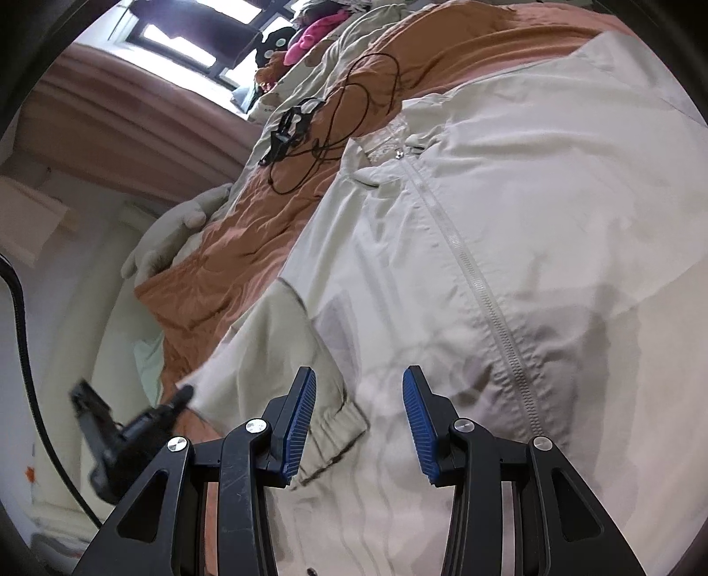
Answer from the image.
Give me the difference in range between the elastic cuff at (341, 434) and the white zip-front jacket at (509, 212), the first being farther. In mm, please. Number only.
30

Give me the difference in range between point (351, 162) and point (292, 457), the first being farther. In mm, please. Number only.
301

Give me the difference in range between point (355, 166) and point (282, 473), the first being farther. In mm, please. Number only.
306

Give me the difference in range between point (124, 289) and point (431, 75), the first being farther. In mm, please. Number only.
612

